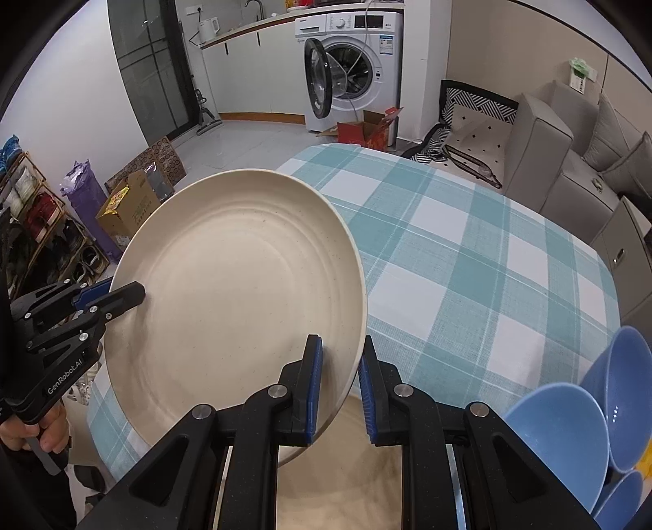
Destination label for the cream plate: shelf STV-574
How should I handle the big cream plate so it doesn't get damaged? Grip it firmly and set it down gently
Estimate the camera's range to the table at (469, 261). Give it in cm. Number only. 29.0
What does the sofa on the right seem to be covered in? Grey leather or imitation leather
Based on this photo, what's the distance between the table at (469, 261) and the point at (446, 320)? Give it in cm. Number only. 9.4
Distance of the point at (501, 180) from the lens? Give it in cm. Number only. 111.8
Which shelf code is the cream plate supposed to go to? STV-574
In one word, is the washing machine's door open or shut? Open
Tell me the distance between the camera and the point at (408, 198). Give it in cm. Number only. 35.9
